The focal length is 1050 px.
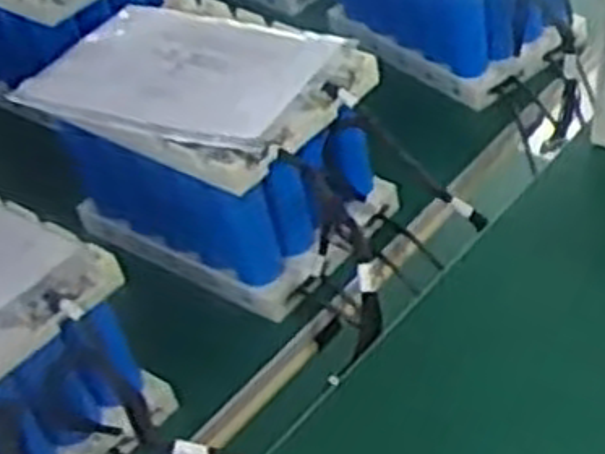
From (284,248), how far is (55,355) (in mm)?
246

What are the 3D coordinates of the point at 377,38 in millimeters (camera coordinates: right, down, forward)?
(87, -209, 1208)

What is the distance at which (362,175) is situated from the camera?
0.976 m

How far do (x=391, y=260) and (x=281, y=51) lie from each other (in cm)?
21.2

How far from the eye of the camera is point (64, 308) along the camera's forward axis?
0.777m

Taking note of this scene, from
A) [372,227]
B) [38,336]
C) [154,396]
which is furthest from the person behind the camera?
[372,227]

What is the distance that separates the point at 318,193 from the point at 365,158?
0.073 m

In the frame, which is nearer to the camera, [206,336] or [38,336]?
[38,336]

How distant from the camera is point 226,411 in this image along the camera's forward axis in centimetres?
90.3

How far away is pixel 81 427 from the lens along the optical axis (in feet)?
2.700

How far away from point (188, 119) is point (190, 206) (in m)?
0.076

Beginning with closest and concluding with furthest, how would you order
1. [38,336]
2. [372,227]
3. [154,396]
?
1. [38,336]
2. [154,396]
3. [372,227]

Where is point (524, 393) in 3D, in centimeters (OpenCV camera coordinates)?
(17.1, 12.8, 79.7)

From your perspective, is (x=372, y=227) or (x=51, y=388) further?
(x=372, y=227)

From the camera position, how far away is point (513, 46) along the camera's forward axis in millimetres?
1091

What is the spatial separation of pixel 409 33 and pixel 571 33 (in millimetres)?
174

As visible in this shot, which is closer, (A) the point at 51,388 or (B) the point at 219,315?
(A) the point at 51,388

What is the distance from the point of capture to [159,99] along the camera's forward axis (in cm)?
93.6

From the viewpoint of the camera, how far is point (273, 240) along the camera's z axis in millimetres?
942

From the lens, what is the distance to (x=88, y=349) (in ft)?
2.522

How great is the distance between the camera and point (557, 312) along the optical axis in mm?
794

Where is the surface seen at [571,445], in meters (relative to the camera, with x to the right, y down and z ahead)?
(0.212, 0.174, 0.808)

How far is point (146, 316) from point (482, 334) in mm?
282
